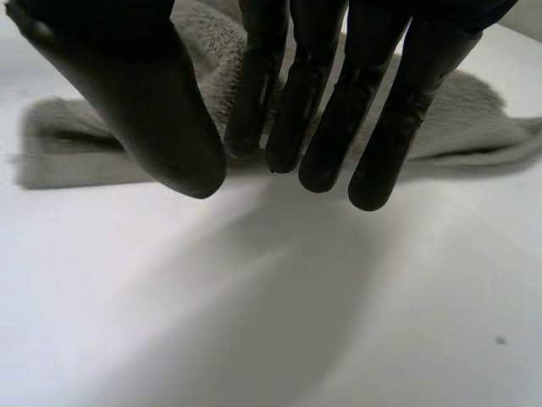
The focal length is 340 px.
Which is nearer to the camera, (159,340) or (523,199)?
(159,340)

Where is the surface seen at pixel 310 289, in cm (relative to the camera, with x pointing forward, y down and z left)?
(23.9, 6.3, -3.0)

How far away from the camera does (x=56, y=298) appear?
0.226m

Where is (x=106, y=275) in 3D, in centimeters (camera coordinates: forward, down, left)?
(23.8, 5.3, 11.6)

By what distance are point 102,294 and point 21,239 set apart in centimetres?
8.0

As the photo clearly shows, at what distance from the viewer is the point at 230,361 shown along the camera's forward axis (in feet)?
0.688

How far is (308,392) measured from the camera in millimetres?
202

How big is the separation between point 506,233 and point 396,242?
0.098 metres

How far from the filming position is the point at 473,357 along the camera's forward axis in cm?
22.0

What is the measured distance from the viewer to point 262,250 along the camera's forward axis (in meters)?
0.250

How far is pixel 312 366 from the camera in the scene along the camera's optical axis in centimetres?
21.0

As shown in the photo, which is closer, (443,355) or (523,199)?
(443,355)

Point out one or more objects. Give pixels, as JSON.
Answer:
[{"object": "towel", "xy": [474, 127]}]

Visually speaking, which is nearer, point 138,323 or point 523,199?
point 138,323

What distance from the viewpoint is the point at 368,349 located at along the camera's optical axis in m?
0.218

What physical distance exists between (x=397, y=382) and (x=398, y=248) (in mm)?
95

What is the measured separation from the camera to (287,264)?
0.808 ft

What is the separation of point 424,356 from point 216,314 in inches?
5.54
